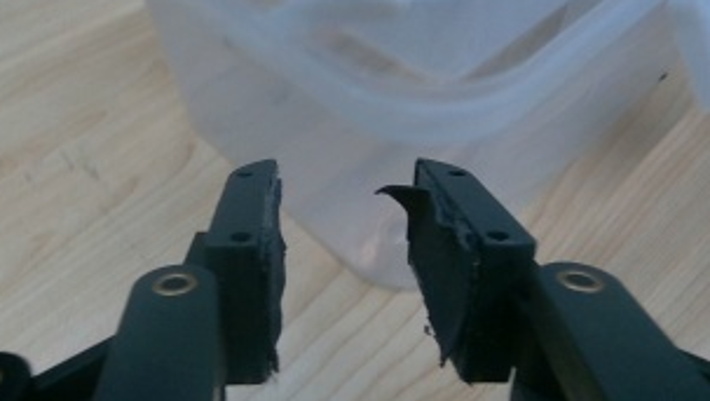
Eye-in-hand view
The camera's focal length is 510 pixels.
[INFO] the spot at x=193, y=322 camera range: 0.067 m.
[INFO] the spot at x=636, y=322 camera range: 0.070 m.
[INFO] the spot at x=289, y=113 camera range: 0.194 m.
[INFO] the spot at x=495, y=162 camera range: 0.195 m.
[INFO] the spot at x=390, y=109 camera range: 0.135 m.
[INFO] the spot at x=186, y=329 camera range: 0.066 m.
